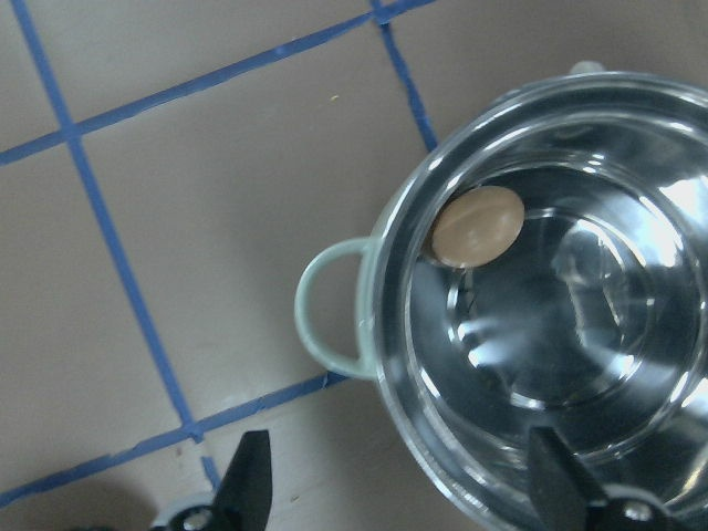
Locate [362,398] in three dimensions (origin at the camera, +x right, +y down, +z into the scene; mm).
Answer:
(2, 99, 376)

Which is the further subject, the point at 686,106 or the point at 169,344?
the point at 169,344

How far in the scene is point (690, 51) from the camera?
0.375m

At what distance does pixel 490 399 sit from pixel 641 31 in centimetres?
29.0

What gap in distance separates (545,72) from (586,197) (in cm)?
10.8

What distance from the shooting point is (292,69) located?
14.70 inches

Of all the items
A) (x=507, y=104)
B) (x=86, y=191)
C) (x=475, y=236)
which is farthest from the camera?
(x=86, y=191)

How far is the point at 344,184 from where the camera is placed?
37.4cm

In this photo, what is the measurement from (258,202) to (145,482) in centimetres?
22.2

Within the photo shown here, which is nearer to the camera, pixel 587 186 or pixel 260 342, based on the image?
pixel 587 186

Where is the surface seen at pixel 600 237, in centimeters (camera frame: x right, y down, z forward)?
(16.0, -1.8, 33.9)

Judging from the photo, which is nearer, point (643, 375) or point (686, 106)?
point (686, 106)

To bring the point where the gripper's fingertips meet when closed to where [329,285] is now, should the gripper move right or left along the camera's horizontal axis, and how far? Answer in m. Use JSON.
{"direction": "left", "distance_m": 0.034}

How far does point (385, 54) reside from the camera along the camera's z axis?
374 millimetres

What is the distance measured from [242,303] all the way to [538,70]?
276mm

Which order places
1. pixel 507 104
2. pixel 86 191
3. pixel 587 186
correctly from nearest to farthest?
pixel 507 104 < pixel 587 186 < pixel 86 191

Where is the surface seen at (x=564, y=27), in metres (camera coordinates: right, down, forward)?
(0.151, -0.174, 0.375)

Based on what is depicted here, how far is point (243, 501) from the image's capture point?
0.384 ft

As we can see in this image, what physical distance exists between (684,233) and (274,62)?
0.300 metres

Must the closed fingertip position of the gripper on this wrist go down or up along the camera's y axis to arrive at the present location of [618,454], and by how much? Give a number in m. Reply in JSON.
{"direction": "down", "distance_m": 0.059}

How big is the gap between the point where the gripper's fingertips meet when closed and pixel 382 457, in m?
0.232

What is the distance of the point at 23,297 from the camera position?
373 mm

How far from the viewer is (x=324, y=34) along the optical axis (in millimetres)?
373

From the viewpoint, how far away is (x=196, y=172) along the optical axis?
374mm

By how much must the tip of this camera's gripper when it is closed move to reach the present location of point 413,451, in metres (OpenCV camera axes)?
(0.014, 0.031, 0.083)

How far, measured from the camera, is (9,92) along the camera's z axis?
1.221 ft

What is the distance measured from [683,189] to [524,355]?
0.140 m
